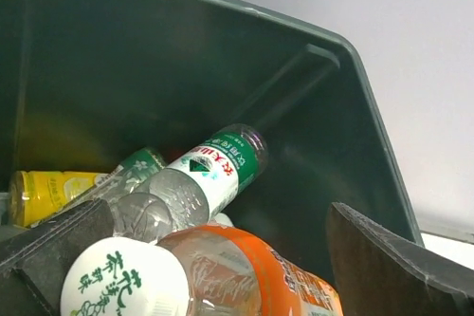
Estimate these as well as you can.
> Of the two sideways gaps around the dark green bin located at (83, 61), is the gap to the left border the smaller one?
Yes
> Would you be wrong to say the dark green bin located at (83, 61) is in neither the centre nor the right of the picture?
No
